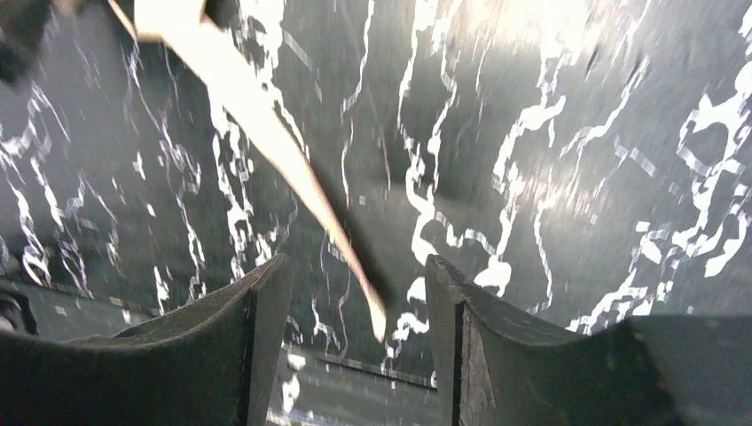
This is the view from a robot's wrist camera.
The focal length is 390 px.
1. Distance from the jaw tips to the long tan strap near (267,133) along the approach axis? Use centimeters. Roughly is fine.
Approximately 12 centimeters.
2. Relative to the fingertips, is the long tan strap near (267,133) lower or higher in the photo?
Higher.
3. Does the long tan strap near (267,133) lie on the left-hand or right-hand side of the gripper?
Left.
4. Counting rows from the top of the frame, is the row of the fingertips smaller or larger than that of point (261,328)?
Smaller.
